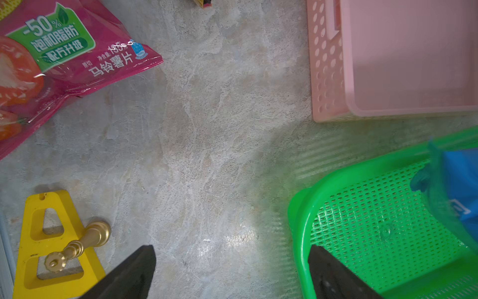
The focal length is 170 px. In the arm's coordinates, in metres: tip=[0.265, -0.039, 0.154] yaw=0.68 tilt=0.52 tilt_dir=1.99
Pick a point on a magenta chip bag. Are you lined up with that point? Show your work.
Magenta chip bag: at (64, 57)
Going straight down, the gripper lands at: (219, 196)
Offset right in the picture ≈ -0.152 m
Offset up in the picture ≈ 0.143 m
Picture right, in the arm's axes = (cos(yaw), sin(yaw)) = (cos(0.68), sin(0.68)) = (0.778, 0.629)
Picture up, in the arm's axes = (-sin(yaw), cos(yaw)) = (-0.629, 0.778)
Move = offset right × picture right + offset up × picture up = -0.152 × (0.778, 0.629) + 0.143 × (-0.629, 0.778) = (-0.208, 0.016) m
Goal = tip + move = (0.265, -0.039) + (-0.208, 0.016) = (0.057, -0.023) m
Length of the move = √((-0.208)² + 0.016²) = 0.209 m
Lined up (within 0.02 m)? 0.209 ≥ 0.02, so no
